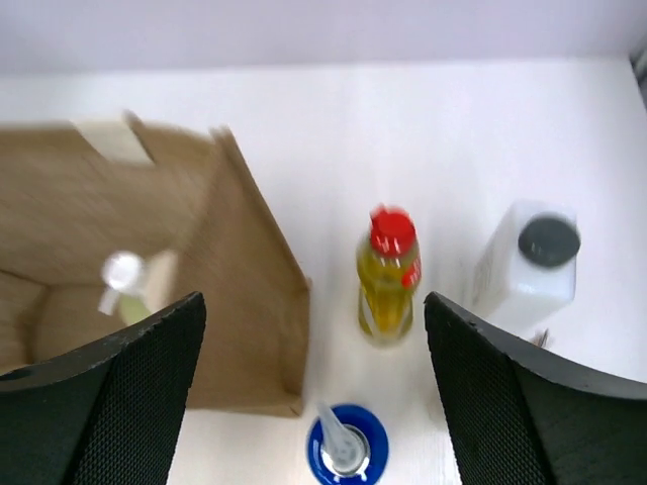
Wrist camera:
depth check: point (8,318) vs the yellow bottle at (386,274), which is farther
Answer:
Point (8,318)
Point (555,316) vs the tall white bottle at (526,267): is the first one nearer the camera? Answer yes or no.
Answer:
No
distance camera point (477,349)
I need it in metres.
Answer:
About 0.100 m
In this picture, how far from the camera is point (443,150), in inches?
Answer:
About 20.0 in
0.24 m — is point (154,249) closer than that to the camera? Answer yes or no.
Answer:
No
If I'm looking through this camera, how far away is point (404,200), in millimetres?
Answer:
About 484 mm
